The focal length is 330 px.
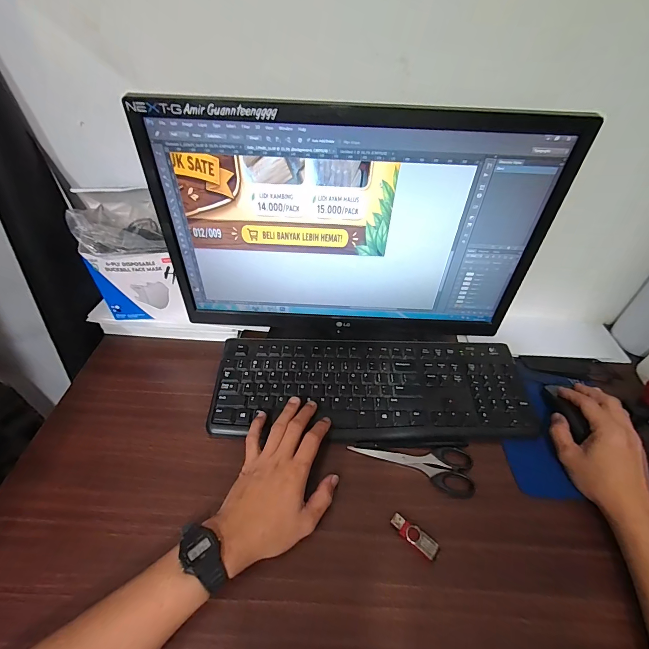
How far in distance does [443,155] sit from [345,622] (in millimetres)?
462

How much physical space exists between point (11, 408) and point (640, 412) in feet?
4.75

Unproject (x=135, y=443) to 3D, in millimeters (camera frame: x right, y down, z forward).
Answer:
(-244, 153, 429)

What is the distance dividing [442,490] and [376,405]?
0.416ft

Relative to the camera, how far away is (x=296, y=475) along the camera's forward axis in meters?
0.36

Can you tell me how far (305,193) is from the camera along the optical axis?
0.36 m

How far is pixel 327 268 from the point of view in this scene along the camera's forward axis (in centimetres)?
46.9

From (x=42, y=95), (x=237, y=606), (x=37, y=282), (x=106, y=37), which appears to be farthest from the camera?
(x=37, y=282)

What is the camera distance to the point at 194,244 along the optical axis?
402mm

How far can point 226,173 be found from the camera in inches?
13.61

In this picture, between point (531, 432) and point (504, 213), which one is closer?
point (504, 213)

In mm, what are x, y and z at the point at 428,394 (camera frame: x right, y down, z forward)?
(147, 99, 469)

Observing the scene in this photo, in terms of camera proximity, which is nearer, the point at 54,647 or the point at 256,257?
the point at 54,647

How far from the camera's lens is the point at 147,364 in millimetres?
510

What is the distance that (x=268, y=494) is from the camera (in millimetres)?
345

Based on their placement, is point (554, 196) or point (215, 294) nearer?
point (554, 196)

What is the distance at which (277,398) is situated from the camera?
0.46 m

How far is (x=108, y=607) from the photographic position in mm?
276

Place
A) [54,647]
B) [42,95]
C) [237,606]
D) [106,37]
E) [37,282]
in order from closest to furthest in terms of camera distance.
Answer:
[54,647]
[237,606]
[106,37]
[42,95]
[37,282]

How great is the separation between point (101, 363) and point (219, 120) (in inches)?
15.54

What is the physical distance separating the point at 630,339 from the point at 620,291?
0.277ft

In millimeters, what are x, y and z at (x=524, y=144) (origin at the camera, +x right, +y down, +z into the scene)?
(193, -173, 319)

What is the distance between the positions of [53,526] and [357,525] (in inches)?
13.16
